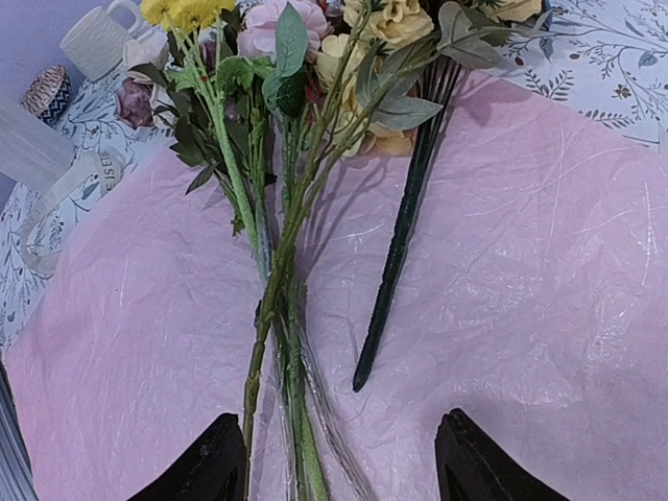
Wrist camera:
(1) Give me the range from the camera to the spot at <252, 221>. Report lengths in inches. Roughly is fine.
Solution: 8 inches
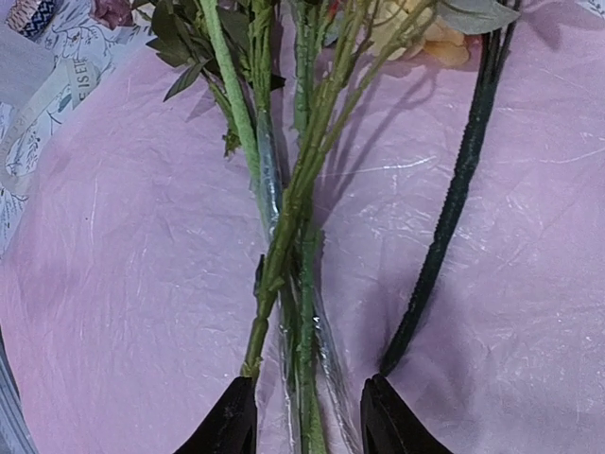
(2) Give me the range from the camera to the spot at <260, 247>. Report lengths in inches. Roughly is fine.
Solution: 6 inches
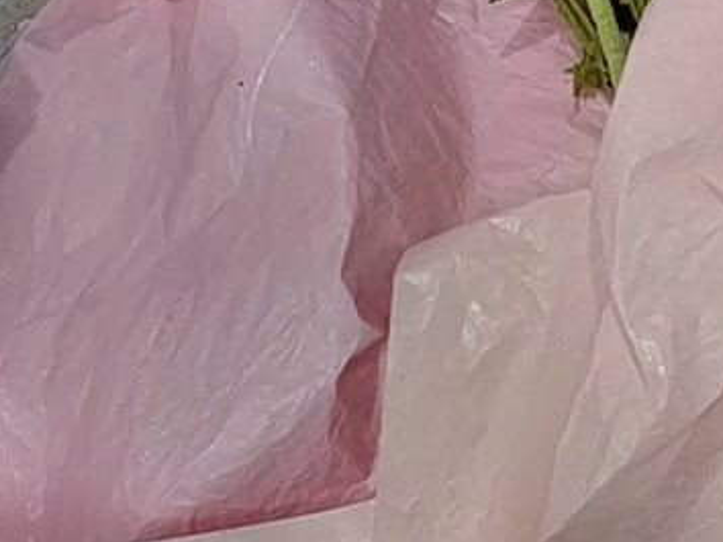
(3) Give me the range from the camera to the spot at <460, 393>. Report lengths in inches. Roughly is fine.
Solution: 7 inches
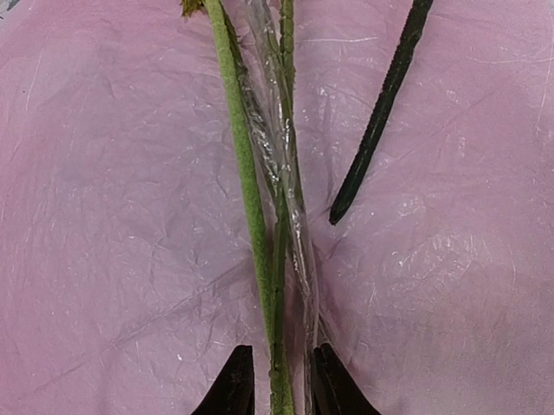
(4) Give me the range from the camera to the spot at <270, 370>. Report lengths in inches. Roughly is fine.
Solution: 4 inches
